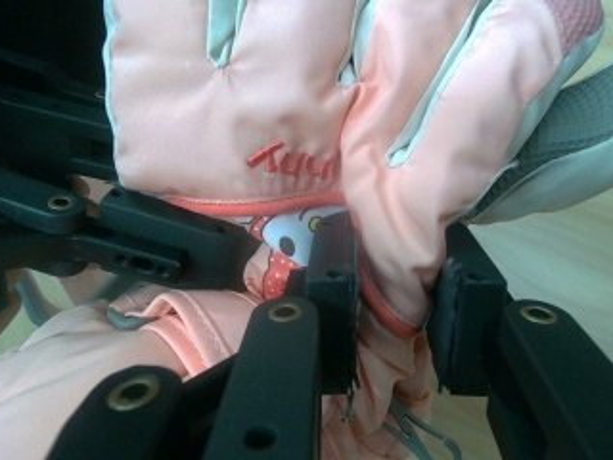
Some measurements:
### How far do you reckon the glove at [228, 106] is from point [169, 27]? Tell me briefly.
Roughly 2.1 cm.

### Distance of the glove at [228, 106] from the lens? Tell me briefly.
Looks like 9.0 cm.

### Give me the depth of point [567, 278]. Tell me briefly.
Estimated at 22.0 cm.

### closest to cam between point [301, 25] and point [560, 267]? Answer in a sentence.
Point [301, 25] sits closer.

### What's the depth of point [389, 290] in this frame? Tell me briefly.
8.9 cm.

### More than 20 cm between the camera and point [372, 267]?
no

